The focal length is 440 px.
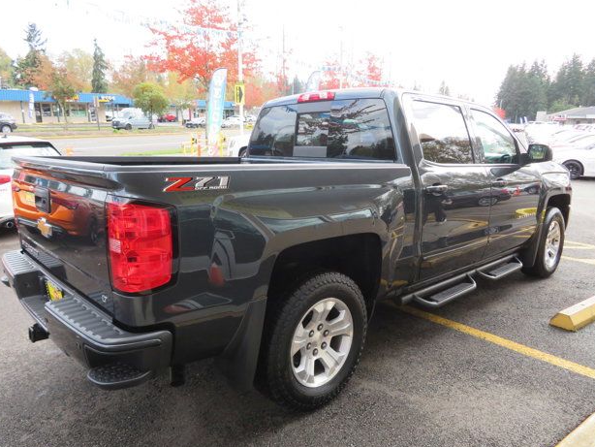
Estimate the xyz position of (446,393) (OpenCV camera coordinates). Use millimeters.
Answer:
(966, 1102, 2831)

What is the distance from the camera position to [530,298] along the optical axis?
4.53m

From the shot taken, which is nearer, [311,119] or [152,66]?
[311,119]

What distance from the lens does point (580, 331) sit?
3.74 meters

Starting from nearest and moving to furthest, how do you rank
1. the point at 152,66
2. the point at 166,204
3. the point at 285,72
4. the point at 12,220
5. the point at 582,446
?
the point at 166,204, the point at 582,446, the point at 12,220, the point at 152,66, the point at 285,72

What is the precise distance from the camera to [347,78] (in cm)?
2940

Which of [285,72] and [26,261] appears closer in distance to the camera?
[26,261]

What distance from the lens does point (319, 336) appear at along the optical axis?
8.67ft

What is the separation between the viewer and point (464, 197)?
3452mm

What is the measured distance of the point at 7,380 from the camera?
293 centimetres

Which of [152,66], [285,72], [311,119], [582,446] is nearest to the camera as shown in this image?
[582,446]

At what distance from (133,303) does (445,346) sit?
2.55 meters

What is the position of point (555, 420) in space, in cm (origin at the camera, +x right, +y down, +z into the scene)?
(152, 116, 257)

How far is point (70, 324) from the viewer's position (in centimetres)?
203

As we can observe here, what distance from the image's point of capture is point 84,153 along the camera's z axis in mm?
19999

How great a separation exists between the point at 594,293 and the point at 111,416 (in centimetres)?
476

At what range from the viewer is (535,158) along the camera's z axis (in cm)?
432

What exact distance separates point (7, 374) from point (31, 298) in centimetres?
76

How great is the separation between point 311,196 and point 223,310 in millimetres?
769

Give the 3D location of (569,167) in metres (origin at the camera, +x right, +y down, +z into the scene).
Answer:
(9.75, -2.02, 15.66)

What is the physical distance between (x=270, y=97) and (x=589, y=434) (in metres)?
46.8

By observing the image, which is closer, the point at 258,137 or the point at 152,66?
the point at 258,137

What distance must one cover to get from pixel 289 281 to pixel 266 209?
0.57 metres
